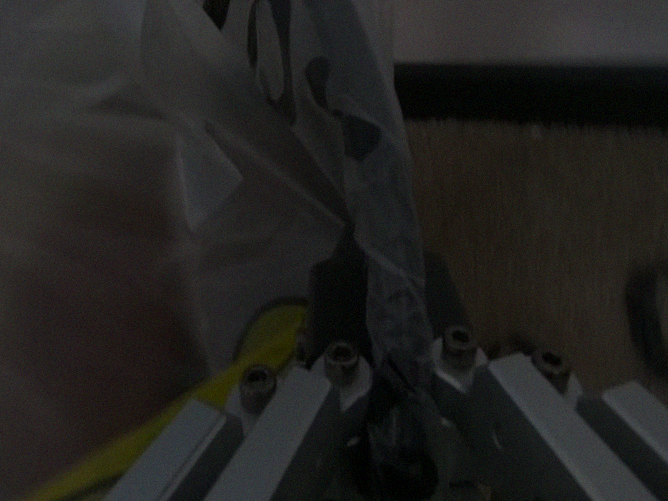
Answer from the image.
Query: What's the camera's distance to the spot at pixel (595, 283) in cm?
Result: 27.7 centimeters
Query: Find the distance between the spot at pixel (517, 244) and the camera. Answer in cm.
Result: 29.9 centimeters
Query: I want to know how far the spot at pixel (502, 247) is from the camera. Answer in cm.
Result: 30.5 centimeters
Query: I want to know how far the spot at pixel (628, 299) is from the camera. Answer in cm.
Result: 26.8 centimeters
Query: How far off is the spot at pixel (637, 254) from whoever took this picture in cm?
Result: 27.3 centimeters
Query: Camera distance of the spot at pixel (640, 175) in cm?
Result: 28.3 centimeters
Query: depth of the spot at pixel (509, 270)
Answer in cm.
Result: 29.7 centimeters
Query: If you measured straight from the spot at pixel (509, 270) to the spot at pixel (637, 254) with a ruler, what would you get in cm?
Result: 7.7 centimeters
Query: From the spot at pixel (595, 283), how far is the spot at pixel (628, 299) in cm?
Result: 2.0 centimeters
